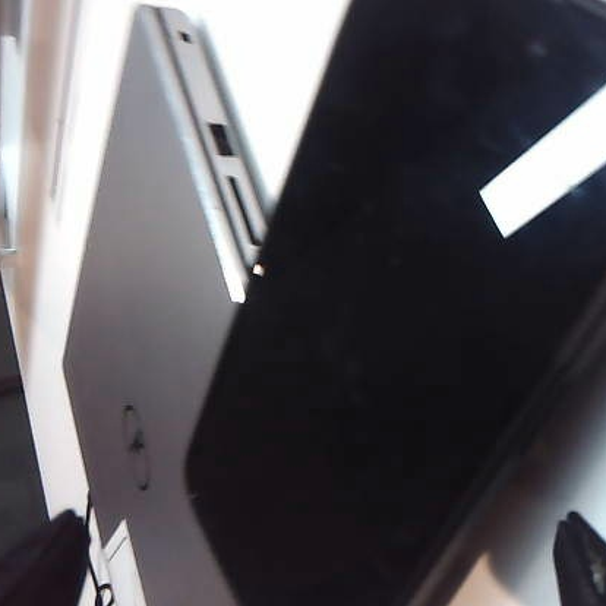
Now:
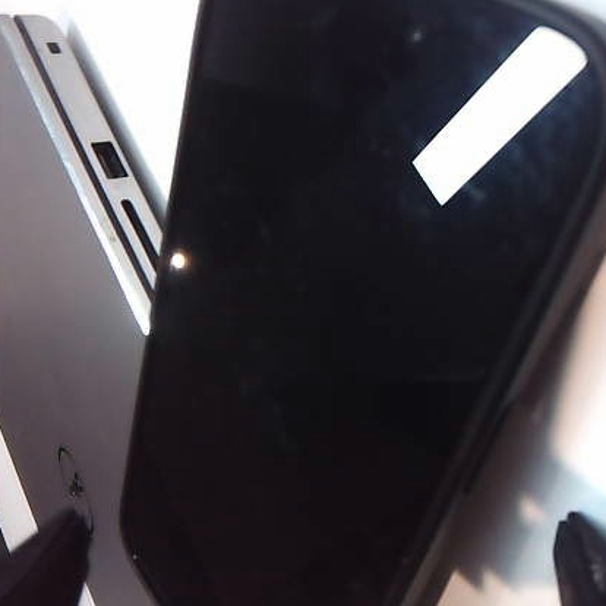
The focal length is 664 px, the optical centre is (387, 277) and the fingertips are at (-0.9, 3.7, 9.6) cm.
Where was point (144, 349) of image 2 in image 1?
[233, 312]
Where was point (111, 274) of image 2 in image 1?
[211, 244]
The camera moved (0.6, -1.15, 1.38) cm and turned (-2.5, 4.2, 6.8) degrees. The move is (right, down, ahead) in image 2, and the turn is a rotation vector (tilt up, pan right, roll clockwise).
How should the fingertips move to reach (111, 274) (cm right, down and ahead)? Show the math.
In image 1: (211, 244)
Lens distortion: small
Corrected for the turn = (211, 244) rotated by (2.5, -4.2, -6.8) degrees = (153, 238)
Shift in x = 153 - 111 = 42 px
Pixels from centre = 153 - 387 = -234 px
Depth = (focal length · move right - pixels from centre · move ahead) / shift = (664 · 0.6 - (-234) · 1.38) / 42 = (398.4 - (-322.92)) / 42 = 721.32 / 42 = 17.2 cm
Right of the camera = (x - centre x) · depth / focal length = (111 - 387) · 17.2 / 664 = -7.1 cm
Down from the camera = (y - centre y) · depth / focal length = (274 - 277) · 17.2 / 664 = -0.1 cm
Offset = (right, down, depth) - fingertips = (-7.1, -0.1, 17.2) - (-0.9, 3.7, 9.6) = (-6.2, -3.8, 7.6) cm
Would the fingertips close on that exact spot? no
